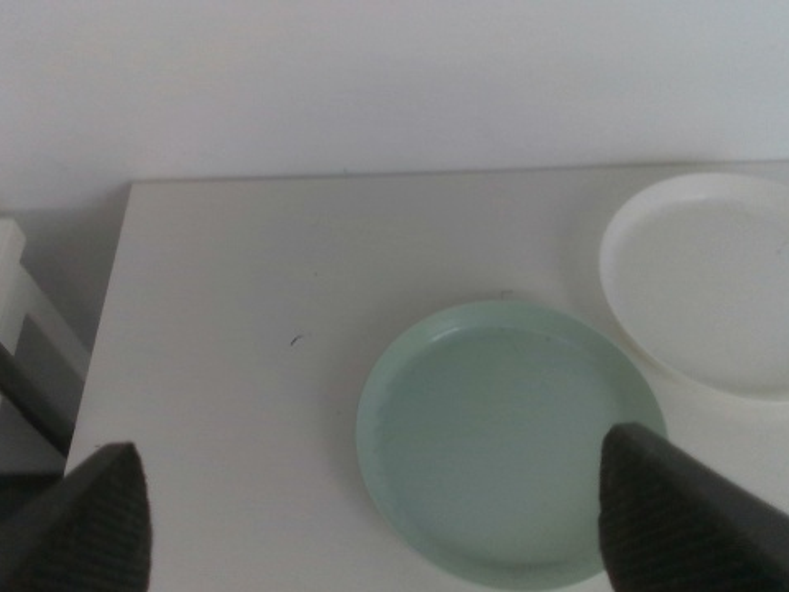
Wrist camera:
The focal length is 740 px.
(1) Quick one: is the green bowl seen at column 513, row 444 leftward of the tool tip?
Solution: nope
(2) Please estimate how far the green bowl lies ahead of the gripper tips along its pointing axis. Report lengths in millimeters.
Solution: 300 millimeters
